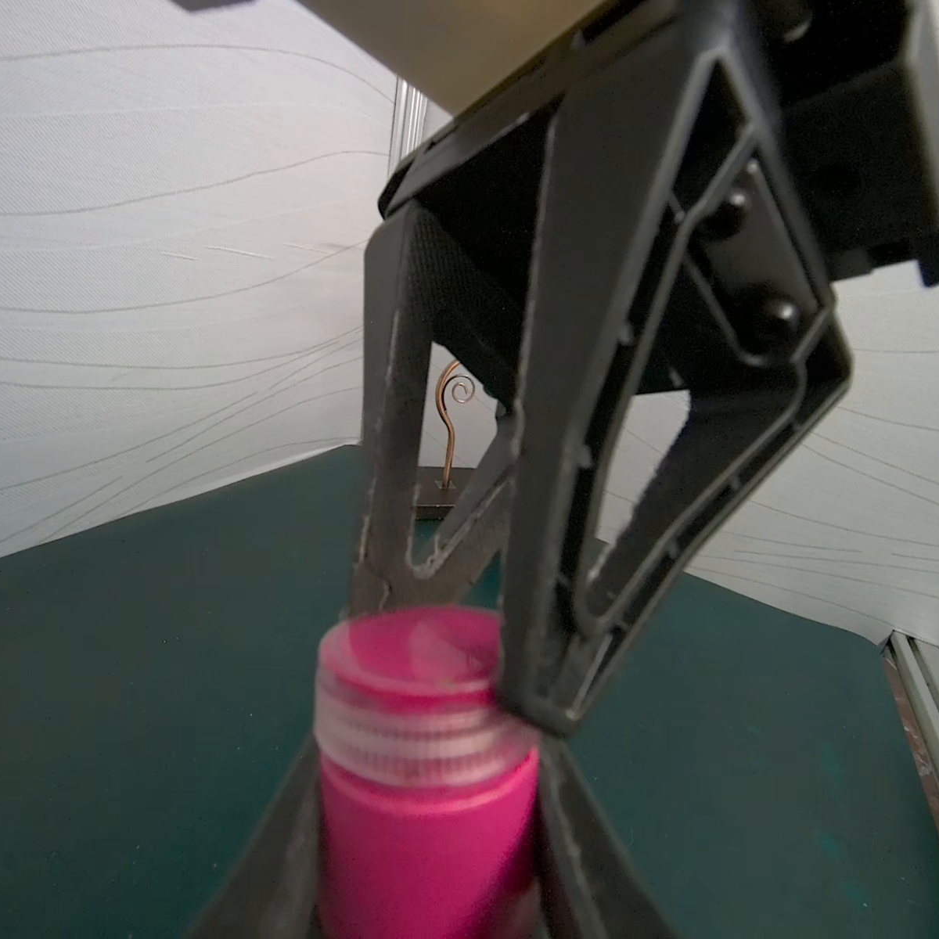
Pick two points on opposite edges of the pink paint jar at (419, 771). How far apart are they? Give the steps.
Actual size ≈ 3.2 cm
Opposite edges: (320, 771), (538, 771)
Apparent size = 538 − 320 = 218 px
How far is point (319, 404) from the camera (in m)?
0.782
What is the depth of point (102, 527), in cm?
52.8
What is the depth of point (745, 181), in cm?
7.7
